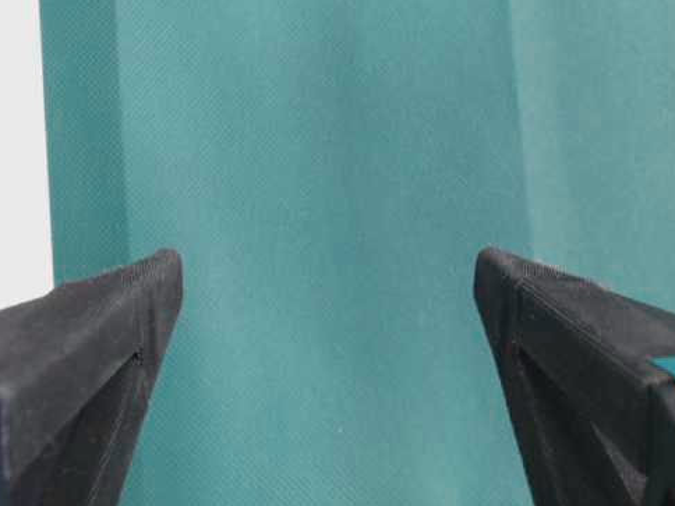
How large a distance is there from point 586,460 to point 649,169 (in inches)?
6.09

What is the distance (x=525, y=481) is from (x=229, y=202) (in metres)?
0.113

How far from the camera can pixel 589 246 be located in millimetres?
256

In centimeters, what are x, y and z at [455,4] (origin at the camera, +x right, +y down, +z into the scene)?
(3.5, -7.4, 26.4)

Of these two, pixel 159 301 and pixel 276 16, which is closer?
pixel 159 301

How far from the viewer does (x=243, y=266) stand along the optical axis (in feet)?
0.824

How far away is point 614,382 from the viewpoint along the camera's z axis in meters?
0.111

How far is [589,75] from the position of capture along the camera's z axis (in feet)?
0.861

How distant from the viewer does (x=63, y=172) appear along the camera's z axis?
9.92 inches

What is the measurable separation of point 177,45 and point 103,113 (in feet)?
0.097

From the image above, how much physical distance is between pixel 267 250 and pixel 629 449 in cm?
15.9

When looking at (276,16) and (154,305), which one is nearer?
(154,305)

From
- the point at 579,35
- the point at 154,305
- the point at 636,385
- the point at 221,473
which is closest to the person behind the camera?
the point at 636,385

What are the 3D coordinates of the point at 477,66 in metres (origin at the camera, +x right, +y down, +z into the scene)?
(0.041, -0.055, 0.262)

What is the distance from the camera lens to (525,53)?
0.263 metres

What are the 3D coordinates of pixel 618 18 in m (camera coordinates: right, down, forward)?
(0.083, -0.069, 0.265)

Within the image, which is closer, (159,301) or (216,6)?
(159,301)

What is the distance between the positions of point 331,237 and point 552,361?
0.125 metres

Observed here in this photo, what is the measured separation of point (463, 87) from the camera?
261 mm

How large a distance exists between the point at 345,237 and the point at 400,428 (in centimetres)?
5.5

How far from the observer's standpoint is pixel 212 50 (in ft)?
0.851

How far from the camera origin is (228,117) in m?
0.257

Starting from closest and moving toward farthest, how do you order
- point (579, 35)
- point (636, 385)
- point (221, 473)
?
point (636, 385), point (221, 473), point (579, 35)
